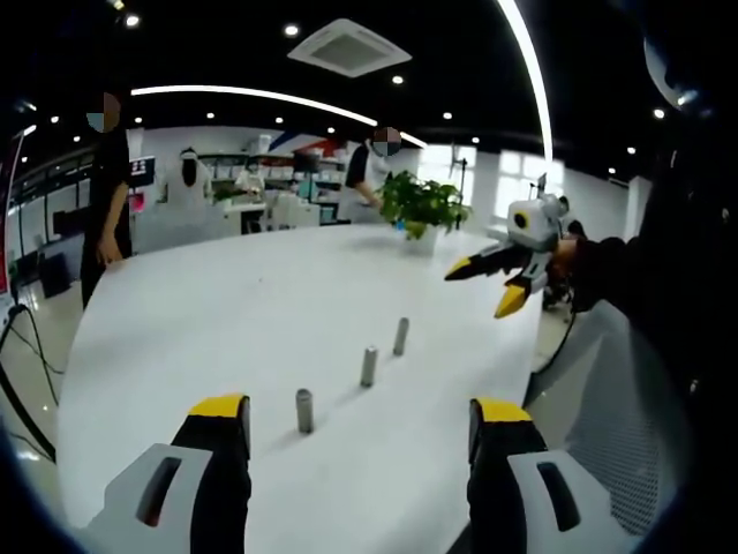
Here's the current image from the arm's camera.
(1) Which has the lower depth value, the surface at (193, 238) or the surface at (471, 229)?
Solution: The surface at (193, 238)
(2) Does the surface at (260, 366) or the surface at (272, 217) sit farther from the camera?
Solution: The surface at (272, 217)
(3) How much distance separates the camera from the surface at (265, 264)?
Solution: 0.70 metres
